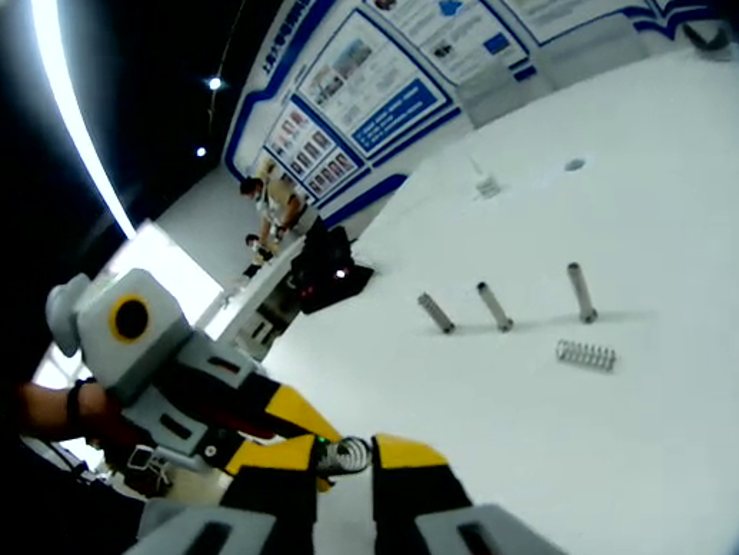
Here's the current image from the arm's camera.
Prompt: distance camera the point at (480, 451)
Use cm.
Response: 19.3 centimetres

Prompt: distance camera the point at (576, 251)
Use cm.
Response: 26.7 centimetres

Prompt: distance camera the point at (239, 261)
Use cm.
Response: 429.4 centimetres

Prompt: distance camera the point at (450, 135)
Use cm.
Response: 219.3 centimetres

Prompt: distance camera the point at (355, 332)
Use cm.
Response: 49.7 centimetres

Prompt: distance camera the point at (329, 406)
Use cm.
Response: 37.8 centimetres

